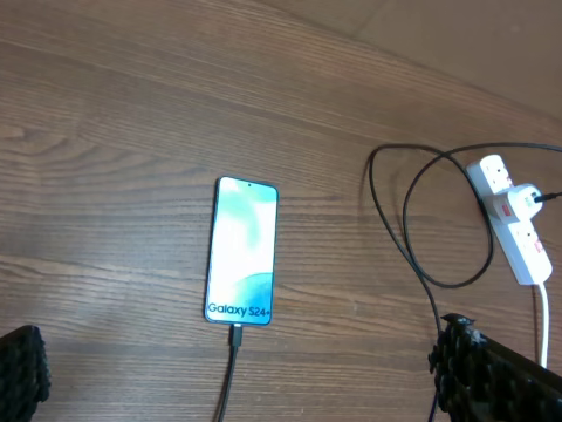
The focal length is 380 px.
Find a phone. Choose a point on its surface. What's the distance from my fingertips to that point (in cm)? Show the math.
Where the fingertips would meet: pixel (225, 346), depth ≈ 9.5 cm
Phone: pixel (242, 244), depth ≈ 42.0 cm
Forward = object depth - fingertip depth = 42.0 - 9.5 = 32.5 cm
Right of the fingertips ≈ 1.6 cm
Down from the fingertips ≈ 0.2 cm
Straight-line distance = sqrt(forward^2 + right^2 + down^2) = sqrt(32.5^2 + 1.6^2 + 0.2^2) = 32.5 cm
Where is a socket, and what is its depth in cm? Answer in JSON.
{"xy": [518, 238], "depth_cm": 57.4}
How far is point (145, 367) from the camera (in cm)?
36.2
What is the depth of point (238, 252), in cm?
41.6
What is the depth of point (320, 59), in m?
0.54
